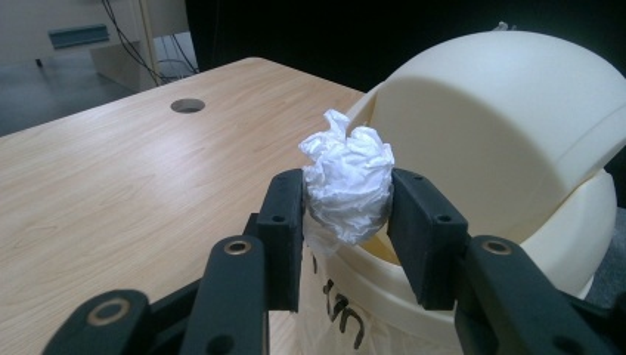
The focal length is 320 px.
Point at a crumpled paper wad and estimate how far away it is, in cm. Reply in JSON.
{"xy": [349, 178], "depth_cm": 9.6}
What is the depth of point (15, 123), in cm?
140.4
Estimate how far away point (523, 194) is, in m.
0.11
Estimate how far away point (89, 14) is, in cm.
125.8
